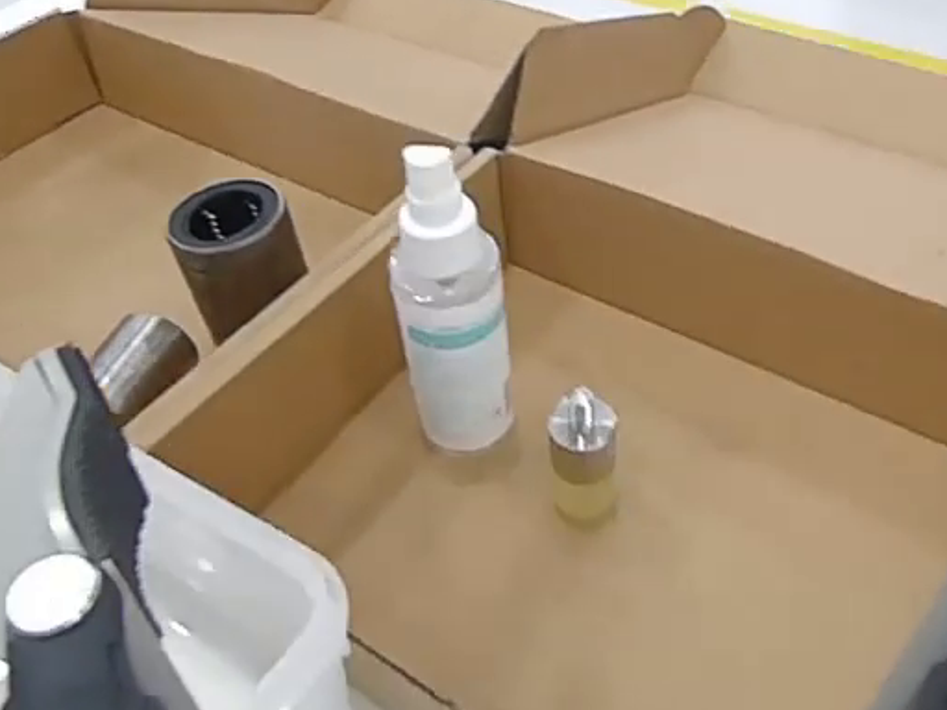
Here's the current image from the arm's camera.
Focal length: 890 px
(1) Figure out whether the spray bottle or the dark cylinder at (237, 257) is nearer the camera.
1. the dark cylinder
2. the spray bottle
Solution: 2
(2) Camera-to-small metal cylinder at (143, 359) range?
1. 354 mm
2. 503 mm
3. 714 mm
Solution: 1
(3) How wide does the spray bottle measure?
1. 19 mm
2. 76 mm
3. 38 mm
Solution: 3
